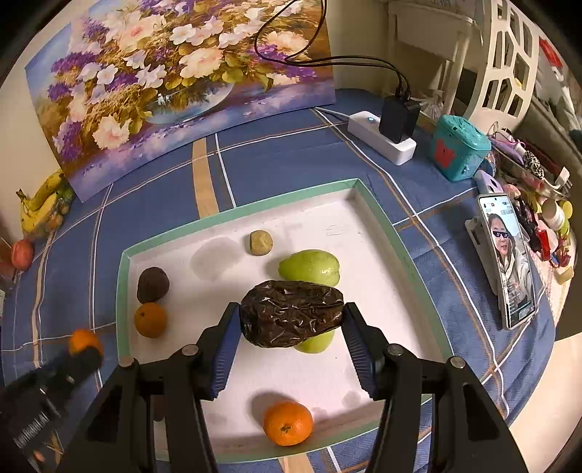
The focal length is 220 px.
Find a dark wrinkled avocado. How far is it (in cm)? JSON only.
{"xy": [292, 313], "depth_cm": 10.1}
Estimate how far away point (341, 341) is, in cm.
17.8
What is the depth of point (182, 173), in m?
0.299
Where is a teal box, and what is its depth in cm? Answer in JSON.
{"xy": [458, 149], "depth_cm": 22.2}
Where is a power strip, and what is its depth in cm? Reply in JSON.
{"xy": [382, 140], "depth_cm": 28.1}
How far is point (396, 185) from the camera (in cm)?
25.8
